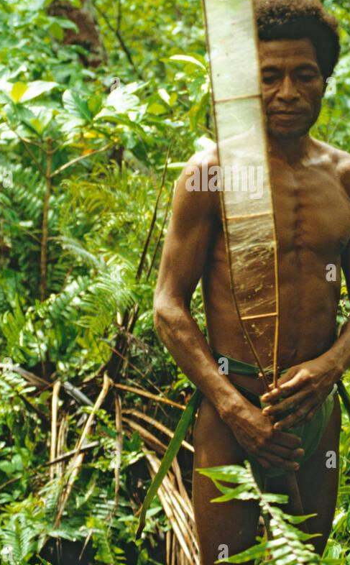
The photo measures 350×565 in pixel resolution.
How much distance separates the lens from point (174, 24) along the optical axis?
7087 mm

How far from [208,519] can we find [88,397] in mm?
1872

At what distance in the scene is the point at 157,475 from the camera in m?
2.22

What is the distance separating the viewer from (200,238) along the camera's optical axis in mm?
2015

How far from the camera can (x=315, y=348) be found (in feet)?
6.88

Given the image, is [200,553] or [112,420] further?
[112,420]

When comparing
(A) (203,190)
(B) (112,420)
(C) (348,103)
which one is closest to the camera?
(A) (203,190)

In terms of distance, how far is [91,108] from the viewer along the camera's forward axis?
3757 millimetres

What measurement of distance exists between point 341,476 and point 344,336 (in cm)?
116

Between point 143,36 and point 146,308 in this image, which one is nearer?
point 146,308

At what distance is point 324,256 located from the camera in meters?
2.10

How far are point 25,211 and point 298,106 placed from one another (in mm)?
2860

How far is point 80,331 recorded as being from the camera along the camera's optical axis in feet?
13.0

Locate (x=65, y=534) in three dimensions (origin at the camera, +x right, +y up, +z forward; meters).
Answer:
(-0.41, -0.94, 3.22)

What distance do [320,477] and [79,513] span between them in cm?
151

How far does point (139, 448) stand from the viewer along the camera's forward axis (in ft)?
11.6

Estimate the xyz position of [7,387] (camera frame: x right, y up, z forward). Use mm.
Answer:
(-723, -452, 3669)

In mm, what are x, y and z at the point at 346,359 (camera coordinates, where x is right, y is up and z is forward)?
(425, -190, 2044)

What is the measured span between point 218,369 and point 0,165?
2.95 metres

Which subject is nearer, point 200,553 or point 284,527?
point 284,527

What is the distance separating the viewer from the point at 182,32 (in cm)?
677

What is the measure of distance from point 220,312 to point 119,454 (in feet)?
4.73

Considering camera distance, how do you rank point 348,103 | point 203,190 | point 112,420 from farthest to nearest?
point 348,103
point 112,420
point 203,190
